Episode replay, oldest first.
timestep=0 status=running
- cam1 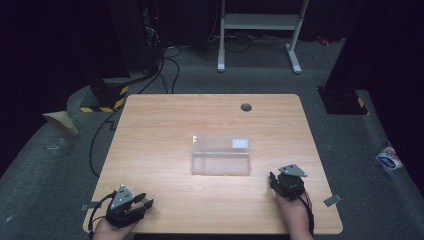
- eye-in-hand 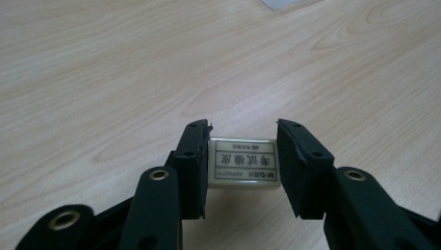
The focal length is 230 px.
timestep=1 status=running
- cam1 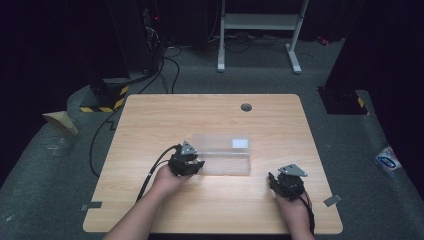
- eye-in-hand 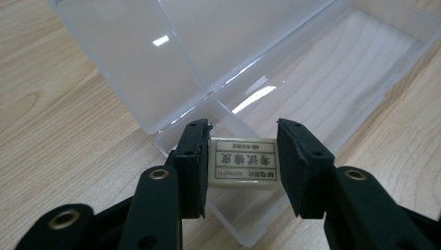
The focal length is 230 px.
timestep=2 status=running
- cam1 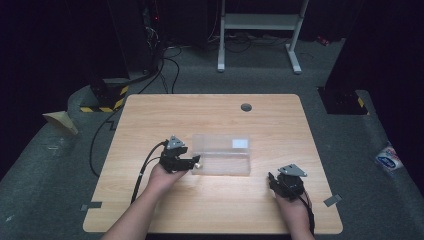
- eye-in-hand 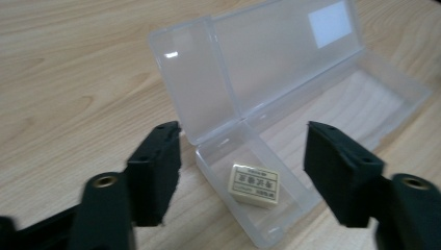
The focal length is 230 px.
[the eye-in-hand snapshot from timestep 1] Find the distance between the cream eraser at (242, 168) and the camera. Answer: About 9.8 cm.
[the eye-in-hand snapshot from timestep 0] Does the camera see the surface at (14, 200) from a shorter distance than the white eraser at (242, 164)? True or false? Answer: False.
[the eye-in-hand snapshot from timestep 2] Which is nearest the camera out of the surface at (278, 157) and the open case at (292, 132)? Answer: Should be the surface at (278, 157).
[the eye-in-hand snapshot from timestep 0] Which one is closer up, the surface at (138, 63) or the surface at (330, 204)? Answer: The surface at (330, 204) is closer.
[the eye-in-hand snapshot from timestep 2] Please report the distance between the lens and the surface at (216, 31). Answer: Maybe 14.7 cm.
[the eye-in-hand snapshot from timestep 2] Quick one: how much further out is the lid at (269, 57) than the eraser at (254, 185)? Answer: The lid at (269, 57) is farther by 2.8 cm.
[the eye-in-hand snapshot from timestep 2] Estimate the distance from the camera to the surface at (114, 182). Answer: 6.9 cm or so.
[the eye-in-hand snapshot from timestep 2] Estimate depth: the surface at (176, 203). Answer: The depth is 14.5 cm.
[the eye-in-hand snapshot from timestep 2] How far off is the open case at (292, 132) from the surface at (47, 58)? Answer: Around 22.5 cm, point to point.
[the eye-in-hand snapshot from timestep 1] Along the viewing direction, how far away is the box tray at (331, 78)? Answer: Its depth is about 16.4 cm.
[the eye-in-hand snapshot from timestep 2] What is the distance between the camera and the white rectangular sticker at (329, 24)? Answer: Depth: 20.9 cm.
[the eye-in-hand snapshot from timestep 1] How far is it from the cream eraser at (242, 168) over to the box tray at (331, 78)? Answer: My estimate is 11.0 cm.
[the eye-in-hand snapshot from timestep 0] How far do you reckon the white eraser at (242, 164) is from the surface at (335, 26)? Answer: I'd say 19.0 cm.
